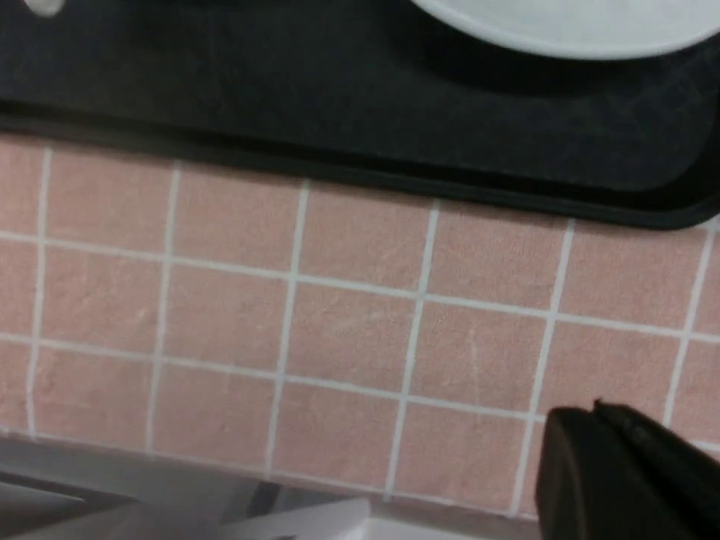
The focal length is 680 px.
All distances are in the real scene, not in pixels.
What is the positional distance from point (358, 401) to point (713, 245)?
0.460ft

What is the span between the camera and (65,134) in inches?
9.76

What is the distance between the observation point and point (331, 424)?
0.866 ft

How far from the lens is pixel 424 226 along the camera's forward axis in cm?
25.1

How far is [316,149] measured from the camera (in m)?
0.245

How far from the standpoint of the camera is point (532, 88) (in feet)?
0.783

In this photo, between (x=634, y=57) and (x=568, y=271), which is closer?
(x=634, y=57)

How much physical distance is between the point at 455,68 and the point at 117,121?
12.3 cm

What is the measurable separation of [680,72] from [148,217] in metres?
0.195

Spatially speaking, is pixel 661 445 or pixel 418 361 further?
pixel 418 361

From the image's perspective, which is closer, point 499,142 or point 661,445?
point 661,445

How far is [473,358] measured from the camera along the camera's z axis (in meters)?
0.258

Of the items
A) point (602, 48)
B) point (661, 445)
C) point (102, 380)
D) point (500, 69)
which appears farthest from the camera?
point (102, 380)

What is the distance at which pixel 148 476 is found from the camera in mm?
273

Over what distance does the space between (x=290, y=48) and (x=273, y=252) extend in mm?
73

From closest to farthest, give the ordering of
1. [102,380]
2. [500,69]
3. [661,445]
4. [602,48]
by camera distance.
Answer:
[661,445]
[602,48]
[500,69]
[102,380]

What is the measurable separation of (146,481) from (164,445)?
0.020 m

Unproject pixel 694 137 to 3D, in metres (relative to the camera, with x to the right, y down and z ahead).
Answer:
(0.114, -0.045, 0.238)

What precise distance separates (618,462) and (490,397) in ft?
0.552

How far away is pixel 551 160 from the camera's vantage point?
9.51 inches

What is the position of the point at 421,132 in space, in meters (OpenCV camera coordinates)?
(0.022, -0.049, 0.243)

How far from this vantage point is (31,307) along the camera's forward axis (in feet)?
0.865

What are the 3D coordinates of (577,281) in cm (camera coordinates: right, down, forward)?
(7.9, 0.4, 25.1)
